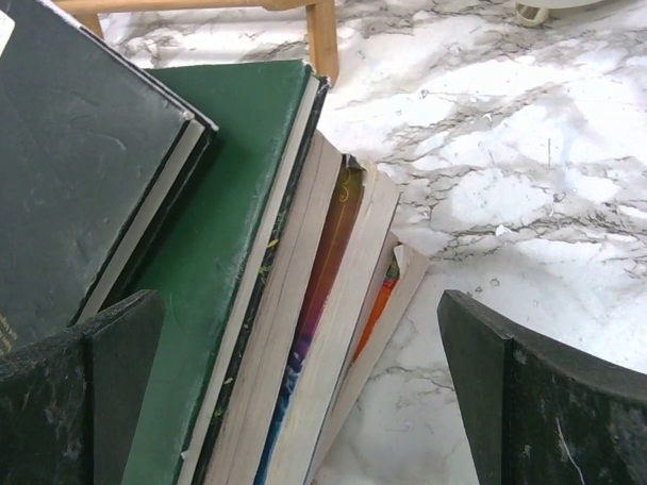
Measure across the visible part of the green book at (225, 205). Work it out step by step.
Actual size ≈ 14.2 cm
Endpoints: (204, 439), (239, 64)
Size in the image = sqrt((239 - 204)^2 + (439 - 64)^2) = 377 px
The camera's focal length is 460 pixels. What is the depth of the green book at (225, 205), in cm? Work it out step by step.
Distance from the camera = focal length * actual size / size in the image = 460 * 14.2 / 377 = 17.3 cm
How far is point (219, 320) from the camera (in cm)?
16.1
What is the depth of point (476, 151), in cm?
34.6
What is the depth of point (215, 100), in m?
0.184
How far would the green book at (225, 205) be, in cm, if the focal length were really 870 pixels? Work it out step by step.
Distance from the camera = focal length * actual size / size in the image = 870 * 14.2 / 377 = 32.8 cm
